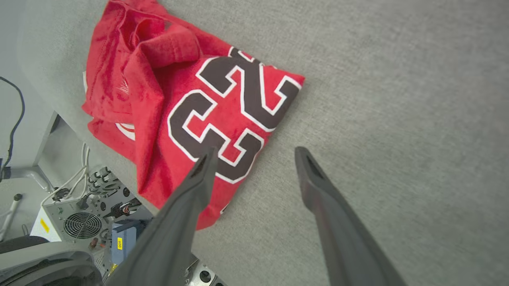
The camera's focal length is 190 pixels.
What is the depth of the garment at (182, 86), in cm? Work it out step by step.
Actual span ~ 13.6 cm
Opposite edges: (137, 176), (209, 34)
Span in the image = sqrt((209 - 137)**2 + (176 - 34)**2) = 159 px
Depth = focal length * actual span / span in the image = 190 * 13.6 / 159 = 16.3 cm
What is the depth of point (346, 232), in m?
0.06
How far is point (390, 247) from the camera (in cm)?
13.4
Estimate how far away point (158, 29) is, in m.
0.17
